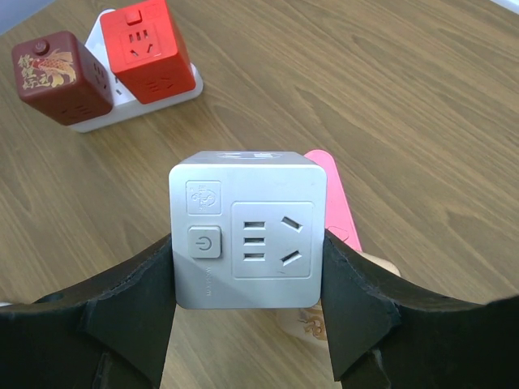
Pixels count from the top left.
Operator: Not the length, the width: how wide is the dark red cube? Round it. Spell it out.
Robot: three inches
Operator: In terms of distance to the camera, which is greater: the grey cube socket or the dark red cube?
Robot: the dark red cube
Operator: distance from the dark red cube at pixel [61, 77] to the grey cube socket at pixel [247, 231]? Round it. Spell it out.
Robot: ten inches
